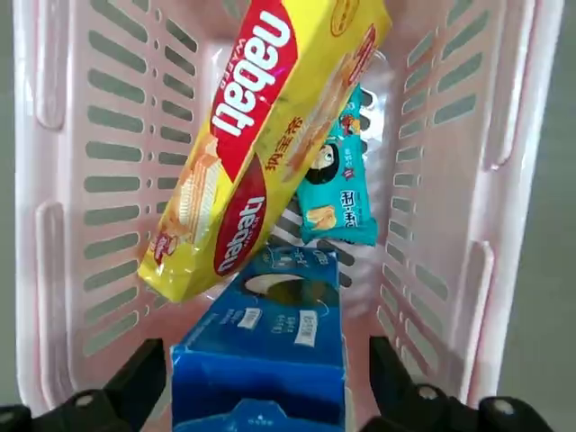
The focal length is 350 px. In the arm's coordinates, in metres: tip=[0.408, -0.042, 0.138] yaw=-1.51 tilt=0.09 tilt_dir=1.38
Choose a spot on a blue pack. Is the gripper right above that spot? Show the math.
Blue pack: at (262, 360)
Spot straight below the gripper: (270, 339)
Offset right in the image ≈ 0.004 m
Offset up in the image ≈ 0.012 m (measured parallel to the ground, though from here the point appears below the landing spot)
Image right, in the arm's axes = (cos(yaw), sin(yaw)) = (cos(-1.51), sin(-1.51)) = (0.061, -0.998)
Image up, in the arm's axes = (-sin(yaw), cos(yaw)) = (0.998, 0.061)
Move = offset right * image right + offset up * image up = 0.004 * (0.061, -0.998) + 0.012 * (0.998, 0.061) = (0.012, -0.003) m
Goal = tip + move = (0.408, -0.042) + (0.012, -0.003) = (0.420, -0.045) m
Distance to move = sqrt(0.012^2 + (-0.003)^2) = 0.012 m
Lined up (within 0.02 m)? 0.012 < 0.02, so yes
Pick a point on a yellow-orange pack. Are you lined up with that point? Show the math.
Yellow-orange pack: at (262, 134)
Spot straight below the gripper: (270, 339)
Offset right in the image ≈ -0.006 m
Offset up in the image ≈ 0.094 m
Image right, in the arm's axes = (cos(yaw), sin(yaw)) = (cos(-1.51), sin(-1.51)) = (0.061, -0.998)
Image up, in the arm's axes = (-sin(yaw), cos(yaw)) = (0.998, 0.061)
Move = offset right * image right + offset up * image up = -0.006 * (0.061, -0.998) + 0.094 * (0.998, 0.061) = (0.093, 0.012) m
Goal = tip + move = (0.408, -0.042) + (0.093, 0.012) = (0.501, -0.030) m
Distance to move = sqrt(0.093^2 + 0.012^2) = 0.094 m
Lined up (within 0.02 m)? 0.094 >= 0.02, so no
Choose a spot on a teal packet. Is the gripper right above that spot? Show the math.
Teal packet: at (336, 184)
Spot straight below the gripper: (270, 339)
Offset right in the image ≈ 0.032 m
Offset up in the image ≈ 0.069 m
Image right, in the arm's axes = (cos(yaw), sin(yaw)) = (cos(-1.51), sin(-1.51)) = (0.061, -0.998)
Image up, in the arm's axes = (-sin(yaw), cos(yaw)) = (0.998, 0.061)
Move = offset right * image right + offset up * image up = 0.032 * (0.061, -0.998) + 0.069 * (0.998, 0.061) = (0.071, -0.028) m
Goal = tip + move = (0.408, -0.042) + (0.071, -0.028) = (0.479, -0.070) m
Distance to move = sqrt(0.071^2 + (-0.028)^2) = 0.076 m
Lined up (within 0.02 m)? 0.076 >= 0.02, so no
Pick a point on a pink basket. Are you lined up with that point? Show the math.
Pink basket: at (63, 134)
Spot straight below the gripper: (270, 339)
Offset right in the image ≈ -0.089 m
Offset up in the image ≈ 0.092 m
Image right, in the arm's axes = (cos(yaw), sin(yaw)) = (cos(-1.51), sin(-1.51)) = (0.061, -0.998)
Image up, in the arm's axes = (-sin(yaw), cos(yaw)) = (0.998, 0.061)
Move = offset right * image right + offset up * image up = -0.089 * (0.061, -0.998) + 0.092 * (0.998, 0.061) = (0.086, 0.094) m
Goal = tip + move = (0.408, -0.042) + (0.086, 0.094) = (0.494, 0.052) m
Distance to move = sqrt(0.086^2 + 0.094^2) = 0.127 m
Lined up (within 0.02 m)? 0.127 >= 0.02, so no
